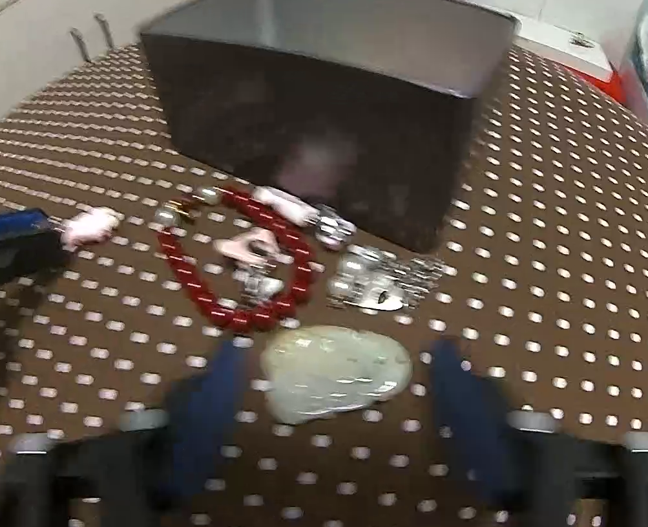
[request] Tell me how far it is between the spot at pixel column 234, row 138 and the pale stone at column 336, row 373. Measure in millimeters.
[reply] 102
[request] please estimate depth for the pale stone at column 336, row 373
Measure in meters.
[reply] 0.113
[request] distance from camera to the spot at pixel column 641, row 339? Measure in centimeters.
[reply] 12.1
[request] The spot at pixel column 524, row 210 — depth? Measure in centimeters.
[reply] 16.0
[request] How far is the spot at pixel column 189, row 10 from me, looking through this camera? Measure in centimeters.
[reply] 14.9
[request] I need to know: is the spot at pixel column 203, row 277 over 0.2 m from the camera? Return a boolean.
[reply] False
